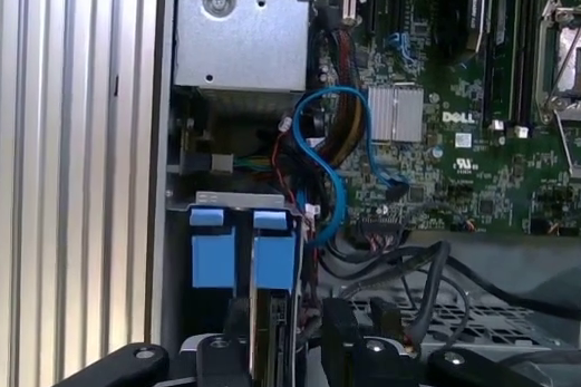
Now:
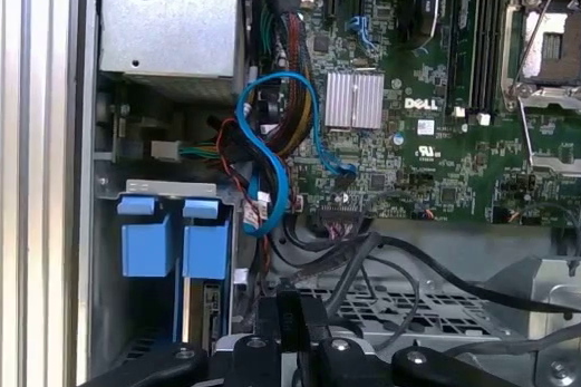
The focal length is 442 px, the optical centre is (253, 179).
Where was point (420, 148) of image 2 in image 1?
[458, 161]
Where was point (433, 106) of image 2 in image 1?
[470, 120]
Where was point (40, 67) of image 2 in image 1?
[82, 82]
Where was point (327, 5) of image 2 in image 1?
[367, 21]
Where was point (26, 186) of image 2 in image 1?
[66, 200]
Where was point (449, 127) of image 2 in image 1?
[486, 140]
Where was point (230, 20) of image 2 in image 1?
[300, 36]
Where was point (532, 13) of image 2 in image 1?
[565, 29]
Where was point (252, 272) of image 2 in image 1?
[303, 284]
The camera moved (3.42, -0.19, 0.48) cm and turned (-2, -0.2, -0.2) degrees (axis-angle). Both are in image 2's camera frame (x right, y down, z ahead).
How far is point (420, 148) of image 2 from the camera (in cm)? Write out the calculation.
Same point in image 1: (458, 161)
Lens distortion: small
With the camera's turn undone = (458, 161) rotated by (2, 0.2, 0.2) degrees = (460, 146)
Parallax in x = 460 - 420 = 40 px
Pixels from centre = 460 - 253 = 207 px
Depth = (focal length × move right - pixels from centre × move ahead) / parallax = (442 × 3.42 - 207 × 0.48) / 40 = (1511.64 - 99.36) / 40 = 1412.28 / 40 = 35.3 cm
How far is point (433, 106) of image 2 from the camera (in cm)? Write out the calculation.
Same point in image 1: (470, 120)
Lens distortion: small
With the camera's turn undone = (470, 120) rotated by (2, 0.2, 0.2) degrees = (473, 105)
Parallax in x = 473 - 433 = 40 px
Pixels from centre = 473 - 253 = 220 px
Depth = (focal length × move right - pixels from centre × move ahead) / parallax = (442 × 3.42 - 220 × 0.48) / 40 = (1511.64 - 105.6) / 40 = 1406.04 / 40 = 35.2 cm
